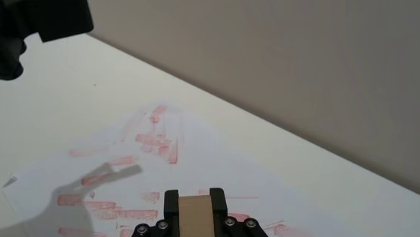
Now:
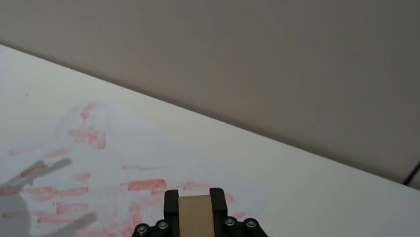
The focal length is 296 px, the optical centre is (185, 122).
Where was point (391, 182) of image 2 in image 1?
out of view
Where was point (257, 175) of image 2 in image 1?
[368, 231]
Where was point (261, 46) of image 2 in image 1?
[404, 67]
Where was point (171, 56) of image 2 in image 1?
[267, 64]
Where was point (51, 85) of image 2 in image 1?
[118, 79]
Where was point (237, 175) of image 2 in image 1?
[341, 225]
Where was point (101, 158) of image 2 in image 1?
[172, 176]
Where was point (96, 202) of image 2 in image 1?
hidden
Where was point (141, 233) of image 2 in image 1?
on the gripper
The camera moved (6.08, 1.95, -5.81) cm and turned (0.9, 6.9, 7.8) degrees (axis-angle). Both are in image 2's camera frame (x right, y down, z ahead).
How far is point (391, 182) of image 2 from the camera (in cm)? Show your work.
Match in image 1: out of view, so can't triangulate
Depth ≈ 32.0 cm
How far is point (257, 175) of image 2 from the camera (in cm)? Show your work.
Match in image 1: (368, 231)
Lens distortion: small
Corrected for the turn = (368, 231) rotated by (-0.9, -6.9, -7.8) degrees = (335, 207)
Parallax in x = 335 − 257 = 78 px
Pixels from centre = 335 − 185 = 150 px
Depth = (focal length × move right − pixels from centre × move ahead) / parallax = (296 × 6.08 − 150 × (-5.81)) / 78 = (1799.68 − (-871.5)) / 78 = 2671.18 / 78 = 34.2 cm
